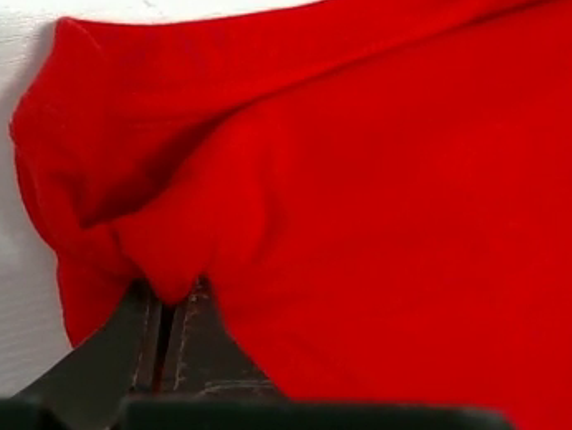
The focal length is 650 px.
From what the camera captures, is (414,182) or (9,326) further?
(414,182)

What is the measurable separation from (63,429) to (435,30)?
0.569 ft

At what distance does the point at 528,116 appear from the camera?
20.1 cm

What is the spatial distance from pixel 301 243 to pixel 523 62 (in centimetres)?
8.6

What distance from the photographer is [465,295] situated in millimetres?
203

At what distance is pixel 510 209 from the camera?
0.673 ft

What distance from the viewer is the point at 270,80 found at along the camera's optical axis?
16.7 centimetres

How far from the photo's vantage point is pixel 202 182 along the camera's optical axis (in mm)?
154

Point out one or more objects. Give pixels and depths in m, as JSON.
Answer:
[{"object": "cloth", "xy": [425, 181], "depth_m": 0.187}]

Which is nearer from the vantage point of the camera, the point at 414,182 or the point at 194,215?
the point at 194,215

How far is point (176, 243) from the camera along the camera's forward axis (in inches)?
5.75

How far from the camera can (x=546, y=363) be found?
0.734ft

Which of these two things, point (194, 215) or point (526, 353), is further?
point (526, 353)

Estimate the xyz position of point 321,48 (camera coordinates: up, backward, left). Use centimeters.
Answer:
(4.4, -17.3, -0.9)

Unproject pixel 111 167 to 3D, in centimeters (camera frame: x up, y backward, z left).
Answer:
(1.1, -14.9, 4.1)

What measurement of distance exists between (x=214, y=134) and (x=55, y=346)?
0.234ft

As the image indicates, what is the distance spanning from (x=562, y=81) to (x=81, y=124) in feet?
0.470

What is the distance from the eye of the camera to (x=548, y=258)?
21.7 cm
